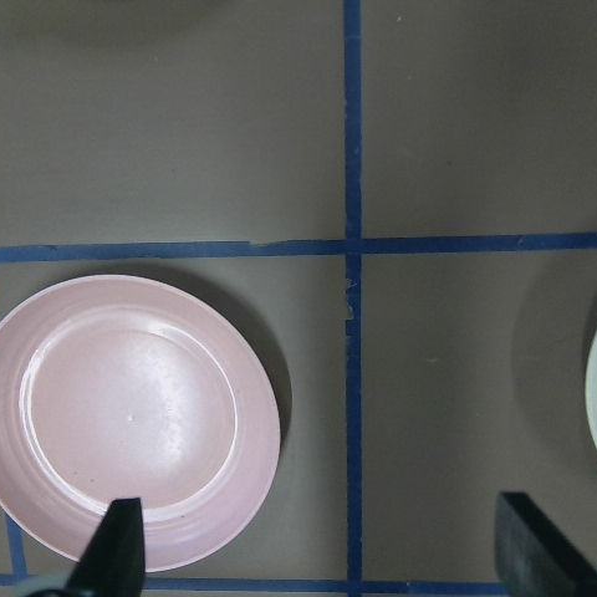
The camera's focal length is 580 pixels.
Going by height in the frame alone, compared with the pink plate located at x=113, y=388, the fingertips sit lower.
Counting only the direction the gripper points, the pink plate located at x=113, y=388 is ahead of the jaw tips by 0.23 m.
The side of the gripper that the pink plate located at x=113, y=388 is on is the left.
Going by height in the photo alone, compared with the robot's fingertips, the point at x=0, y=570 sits lower.
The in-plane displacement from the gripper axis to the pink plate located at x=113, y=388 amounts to 0.12 m to the left and 0.03 m down.
